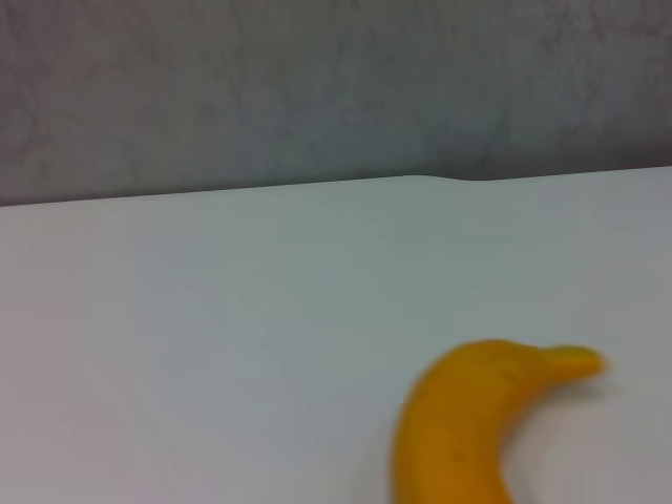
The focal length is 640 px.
Q: the spot at pixel (594,159) or the spot at pixel (269,459) nearer to camera
A) the spot at pixel (594,159)
B) the spot at pixel (269,459)
A: B
Q: Distance of the spot at pixel (186,386) from the lens?
A) 3 centimetres
B) 7 centimetres
C) 30 centimetres
D) 15 centimetres
A: C
Q: Which has more distance from the camera: the spot at pixel (302,45) or the spot at pixel (60,299)?
A) the spot at pixel (302,45)
B) the spot at pixel (60,299)
A: A
Q: Which of the spot at pixel (249,286) or the spot at pixel (247,189) is the shorter distance from the camera?
A) the spot at pixel (247,189)
B) the spot at pixel (249,286)
A: B
